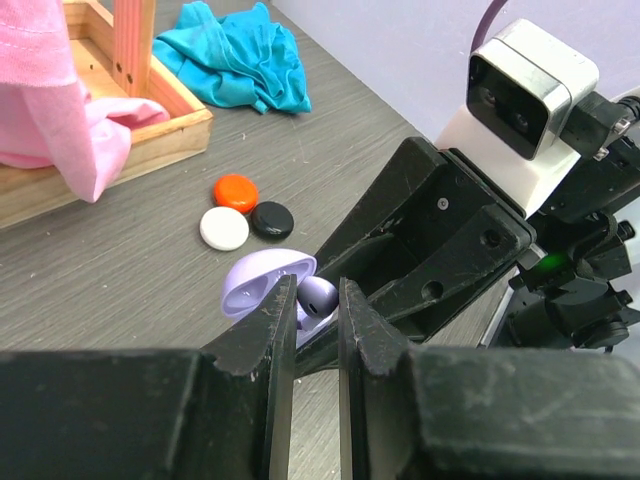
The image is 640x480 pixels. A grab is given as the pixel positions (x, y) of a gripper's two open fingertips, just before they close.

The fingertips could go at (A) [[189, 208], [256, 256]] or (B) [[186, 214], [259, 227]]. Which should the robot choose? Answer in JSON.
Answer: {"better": "A", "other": "slips"}

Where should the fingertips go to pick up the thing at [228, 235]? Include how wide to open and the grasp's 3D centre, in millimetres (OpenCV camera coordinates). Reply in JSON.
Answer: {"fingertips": [[192, 211], [254, 254]], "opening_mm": 79, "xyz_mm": [-101, -9, 409]}

